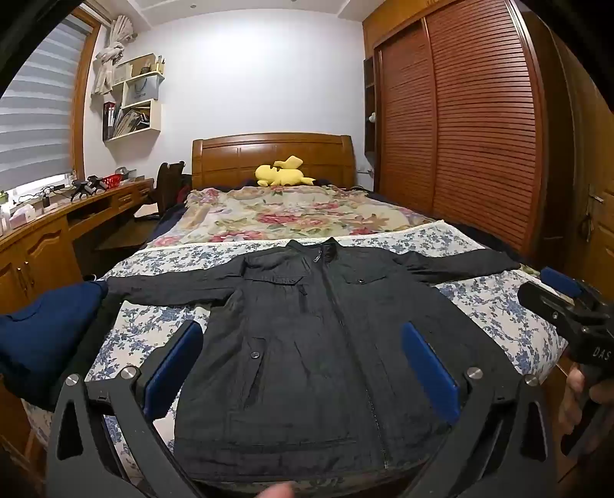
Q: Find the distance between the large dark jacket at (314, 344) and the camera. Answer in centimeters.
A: approx. 37.3 centimeters
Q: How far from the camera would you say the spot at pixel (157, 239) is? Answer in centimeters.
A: approx. 91.6 centimeters
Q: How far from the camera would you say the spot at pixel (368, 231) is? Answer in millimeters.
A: approx. 960 millimeters
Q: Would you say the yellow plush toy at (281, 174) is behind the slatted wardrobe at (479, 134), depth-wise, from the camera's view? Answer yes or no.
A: yes
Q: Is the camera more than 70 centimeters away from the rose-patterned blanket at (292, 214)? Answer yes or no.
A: yes
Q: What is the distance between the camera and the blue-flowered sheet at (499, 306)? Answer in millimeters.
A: approx. 424 millimeters
